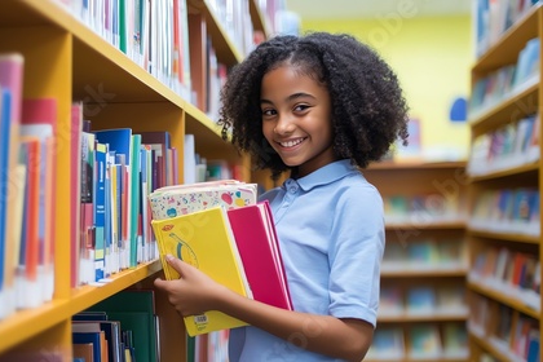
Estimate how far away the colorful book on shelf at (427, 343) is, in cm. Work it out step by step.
Endpoints: (425, 324), (425, 358)
True span ~ 24.3 cm
Apparent span = 358 - 324 = 34 px
Focal length ~ 630 px
Depth = focal length * true span / apparent span = 630 * 24.3 / 34 = 450.3 cm
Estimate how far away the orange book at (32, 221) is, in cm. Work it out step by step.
Endpoints: (31, 136), (30, 307)
True span ~ 19.8 cm
Apparent span = sqrt((31 - 30)**2 + (307 - 136)**2) = 171 px
Depth = focal length * true span / apparent span = 630 * 19.8 / 171 = 72.9 cm
